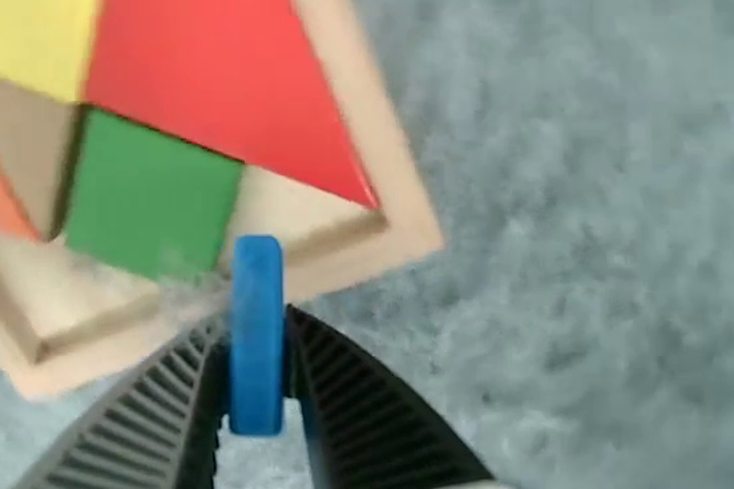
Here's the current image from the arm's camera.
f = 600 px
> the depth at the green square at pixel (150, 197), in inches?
approx. 5.4 in
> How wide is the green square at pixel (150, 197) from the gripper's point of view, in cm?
approx. 3.7 cm
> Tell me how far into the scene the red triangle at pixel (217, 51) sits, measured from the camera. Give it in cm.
approx. 12.4 cm
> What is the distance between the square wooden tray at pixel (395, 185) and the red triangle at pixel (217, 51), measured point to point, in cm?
approx. 4.7 cm
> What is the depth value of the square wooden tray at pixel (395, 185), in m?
approx. 0.131 m
